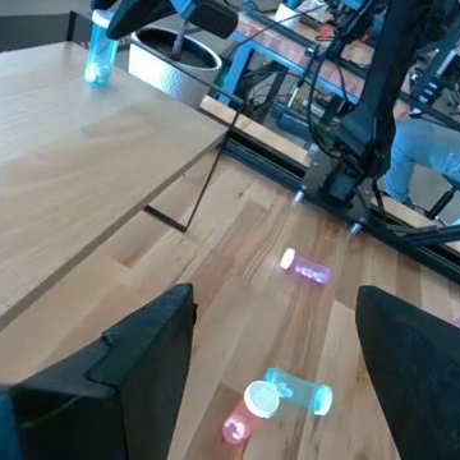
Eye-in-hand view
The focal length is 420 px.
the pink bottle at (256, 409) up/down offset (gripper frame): 17 centimetres down
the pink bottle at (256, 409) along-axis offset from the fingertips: 15 centimetres
